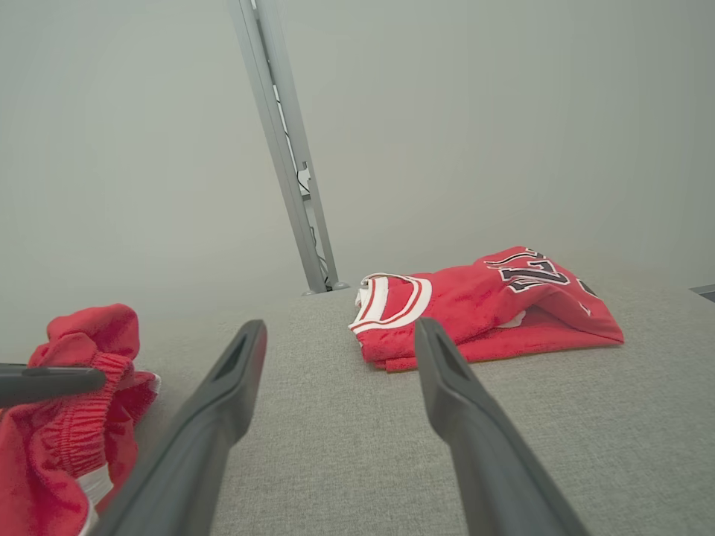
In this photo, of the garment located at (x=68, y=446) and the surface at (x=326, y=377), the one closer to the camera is the garment located at (x=68, y=446).
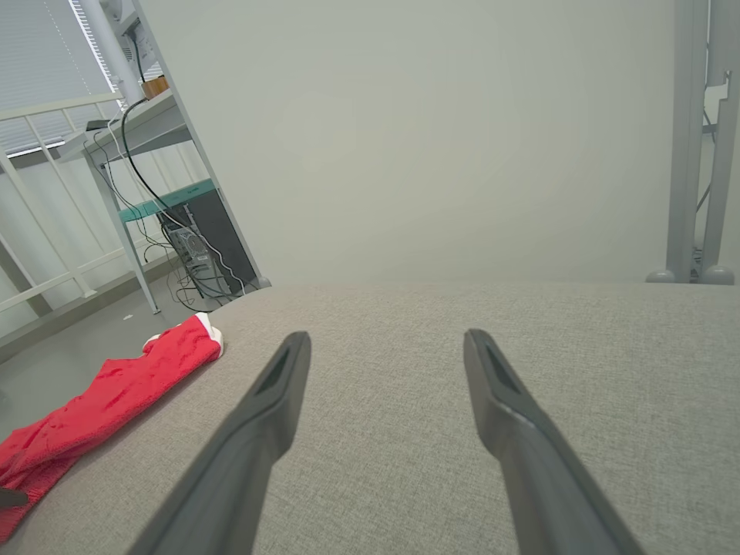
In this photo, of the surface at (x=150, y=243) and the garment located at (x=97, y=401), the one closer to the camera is the garment located at (x=97, y=401).
